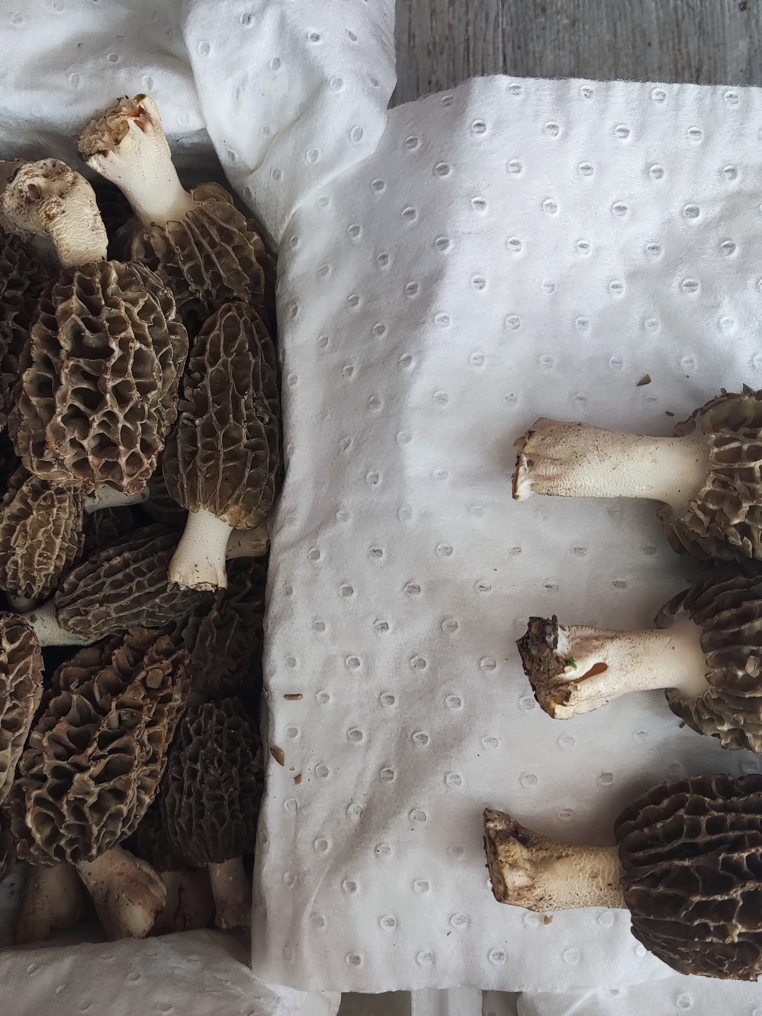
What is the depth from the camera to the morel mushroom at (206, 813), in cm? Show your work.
Opposite edges: (239, 700), (217, 925)
True size across the line of sight ≈ 7.5 cm
Size in pixels = √((239 − 217)² + (925 − 700)²) = 226 px
Focal length ≈ 1070 px
Distance = focal length × true size / size in pixels = 1070 × 7.5 / 226 = 35.5 cm
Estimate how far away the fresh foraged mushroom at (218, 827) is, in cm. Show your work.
Opposite edges: (238, 698), (216, 923)
True size across the line of sight ≈ 7.5 cm
Size in pixels = √((238 − 216)² + (923 − 698)²) = 226 px
Distance = focal length × true size / size in pixels = 1070 × 7.5 / 226 = 35.5 cm
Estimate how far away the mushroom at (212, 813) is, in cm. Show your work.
Opposite edges: (238, 700), (216, 924)
True size across the line of sight ≈ 7.5 cm
Size in pixels = √((238 − 216)² + (924 − 700)²) = 225 px
Distance = focal length × true size / size in pixels = 1070 × 7.5 / 225 = 35.7 cm
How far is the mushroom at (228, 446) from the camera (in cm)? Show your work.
Opposite edges: (224, 303), (224, 587)
True size across the line of sight ≈ 8.4 cm
Size in pixels = 587 − 303 = 284 px
Distance = focal length × true size / size in pixels = 1070 × 8.4 / 284 = 31.6 cm
